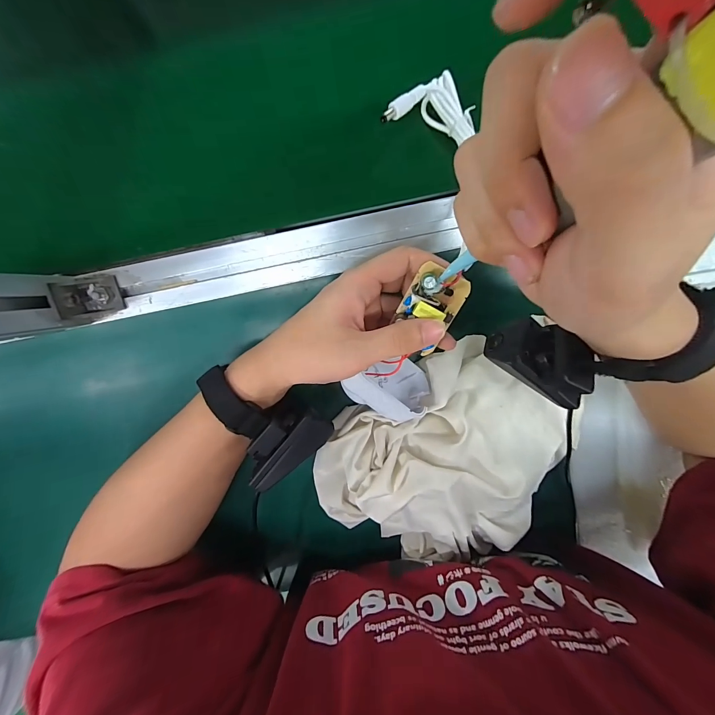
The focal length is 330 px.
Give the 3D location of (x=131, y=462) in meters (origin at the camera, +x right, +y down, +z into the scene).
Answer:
(-0.176, 0.082, 0.260)

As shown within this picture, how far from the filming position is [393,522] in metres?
0.313

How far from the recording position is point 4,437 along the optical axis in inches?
13.92

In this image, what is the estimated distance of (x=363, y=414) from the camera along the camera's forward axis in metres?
0.280

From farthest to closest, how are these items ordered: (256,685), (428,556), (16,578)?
(16,578), (428,556), (256,685)

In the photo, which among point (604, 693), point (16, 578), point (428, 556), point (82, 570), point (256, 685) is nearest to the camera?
point (604, 693)

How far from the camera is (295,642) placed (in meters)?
0.227

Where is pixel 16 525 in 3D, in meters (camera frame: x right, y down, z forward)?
(-0.398, 0.196, 0.390)

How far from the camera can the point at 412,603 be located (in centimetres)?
24.7

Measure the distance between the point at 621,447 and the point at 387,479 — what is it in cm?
21.4

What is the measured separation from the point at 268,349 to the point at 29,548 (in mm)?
452

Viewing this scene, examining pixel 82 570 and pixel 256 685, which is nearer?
pixel 256 685

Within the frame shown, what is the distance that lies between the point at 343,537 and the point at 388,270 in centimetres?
26.7

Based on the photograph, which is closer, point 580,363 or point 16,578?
point 580,363

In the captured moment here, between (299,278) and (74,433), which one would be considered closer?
(299,278)

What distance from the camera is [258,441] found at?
23.7 cm

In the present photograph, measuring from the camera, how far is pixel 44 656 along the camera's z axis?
0.213 metres

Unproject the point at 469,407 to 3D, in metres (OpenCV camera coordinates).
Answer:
(0.088, 0.039, 0.261)

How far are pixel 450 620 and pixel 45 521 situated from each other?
1.616 feet

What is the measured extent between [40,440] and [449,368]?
0.467 meters

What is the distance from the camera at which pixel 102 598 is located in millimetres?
227

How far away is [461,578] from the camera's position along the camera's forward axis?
25.0 centimetres
